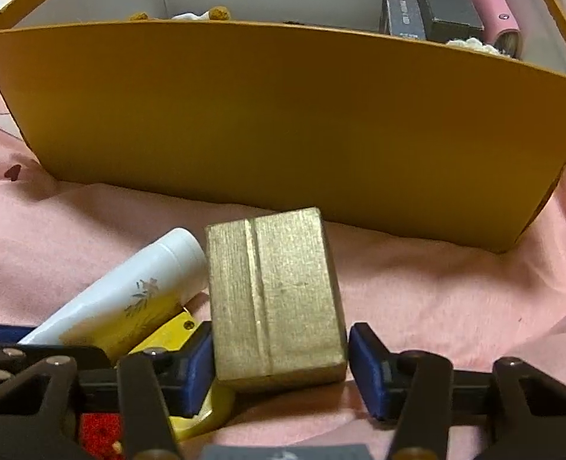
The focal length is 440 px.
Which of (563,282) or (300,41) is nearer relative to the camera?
(300,41)

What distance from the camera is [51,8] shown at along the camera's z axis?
0.226 m

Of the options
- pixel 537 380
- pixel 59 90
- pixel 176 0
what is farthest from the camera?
pixel 176 0

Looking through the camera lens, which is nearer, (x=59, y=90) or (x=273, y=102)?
(x=273, y=102)

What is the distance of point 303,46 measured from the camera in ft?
0.485

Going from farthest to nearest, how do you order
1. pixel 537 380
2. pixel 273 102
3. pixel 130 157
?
pixel 130 157 > pixel 273 102 > pixel 537 380

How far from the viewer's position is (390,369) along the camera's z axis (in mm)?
96

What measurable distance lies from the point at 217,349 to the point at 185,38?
11.3 cm

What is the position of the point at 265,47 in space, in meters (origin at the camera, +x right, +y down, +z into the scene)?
(-0.006, -0.066, 0.151)

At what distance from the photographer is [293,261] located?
0.439 feet

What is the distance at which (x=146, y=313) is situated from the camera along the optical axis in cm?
17.3

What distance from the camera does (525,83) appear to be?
0.135 meters

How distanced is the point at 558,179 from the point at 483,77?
65 millimetres

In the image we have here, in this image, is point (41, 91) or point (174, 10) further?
point (174, 10)

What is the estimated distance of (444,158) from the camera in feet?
0.572

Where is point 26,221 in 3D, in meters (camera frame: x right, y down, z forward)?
(-0.137, -0.004, 0.208)

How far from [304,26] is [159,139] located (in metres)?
0.096

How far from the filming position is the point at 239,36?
0.492ft

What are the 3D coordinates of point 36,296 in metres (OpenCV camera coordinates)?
(-0.117, 0.032, 0.186)

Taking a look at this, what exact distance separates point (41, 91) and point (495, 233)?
0.793ft

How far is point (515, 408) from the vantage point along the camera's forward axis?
66 millimetres

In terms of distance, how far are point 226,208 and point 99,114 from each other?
0.266ft

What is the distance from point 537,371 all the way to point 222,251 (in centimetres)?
9.7
